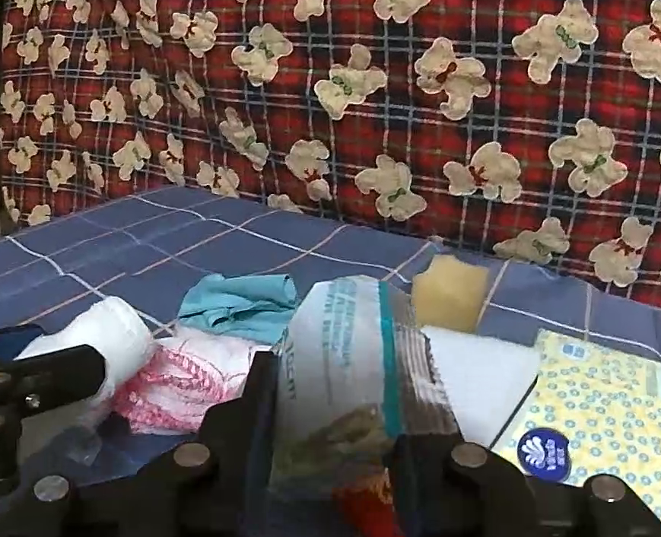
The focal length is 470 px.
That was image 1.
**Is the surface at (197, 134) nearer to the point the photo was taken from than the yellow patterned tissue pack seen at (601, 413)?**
No

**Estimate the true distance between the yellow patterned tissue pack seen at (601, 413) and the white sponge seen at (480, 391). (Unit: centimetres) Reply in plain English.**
Close to 6.8 cm.

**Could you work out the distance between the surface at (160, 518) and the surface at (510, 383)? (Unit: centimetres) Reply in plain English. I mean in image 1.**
Looks like 13.5 cm.

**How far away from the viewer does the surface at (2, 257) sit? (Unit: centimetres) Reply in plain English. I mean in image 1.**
Its depth is about 36.9 cm.

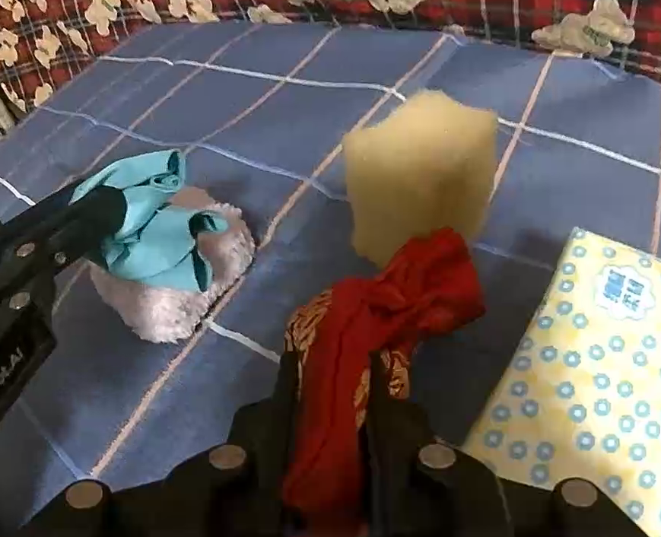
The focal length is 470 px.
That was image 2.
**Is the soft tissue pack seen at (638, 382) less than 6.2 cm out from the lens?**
No

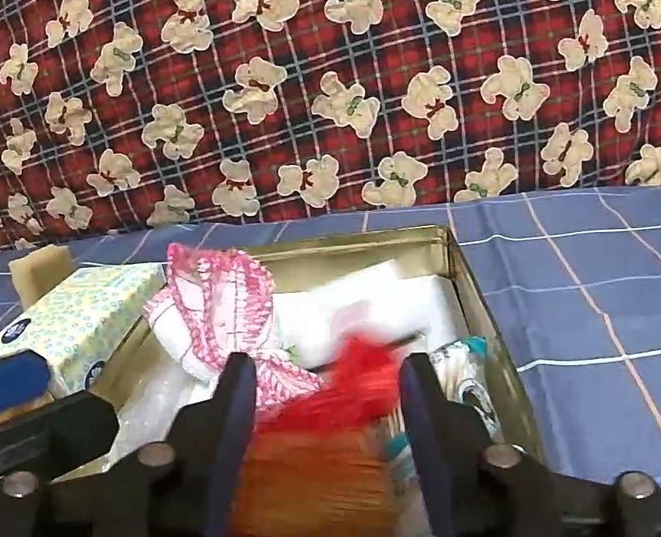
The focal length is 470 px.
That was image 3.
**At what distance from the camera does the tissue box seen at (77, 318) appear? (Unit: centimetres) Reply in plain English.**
It's roughly 26.8 cm from the lens.

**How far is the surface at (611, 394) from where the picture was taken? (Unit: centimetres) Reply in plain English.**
It's 21.4 cm away.

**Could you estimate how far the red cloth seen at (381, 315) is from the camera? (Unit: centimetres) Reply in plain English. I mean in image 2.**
The red cloth seen at (381, 315) sits about 13.3 cm away.

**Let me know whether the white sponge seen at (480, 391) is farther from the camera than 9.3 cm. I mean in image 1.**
Yes

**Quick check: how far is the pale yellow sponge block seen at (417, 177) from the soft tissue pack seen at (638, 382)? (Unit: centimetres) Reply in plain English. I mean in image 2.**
Just about 9.6 cm.

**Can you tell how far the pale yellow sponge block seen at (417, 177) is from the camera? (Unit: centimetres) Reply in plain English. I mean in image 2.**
About 15.3 cm.

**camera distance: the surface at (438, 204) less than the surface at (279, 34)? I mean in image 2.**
Yes

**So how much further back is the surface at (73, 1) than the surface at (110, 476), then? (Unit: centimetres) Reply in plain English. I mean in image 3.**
Approximately 34.8 cm.

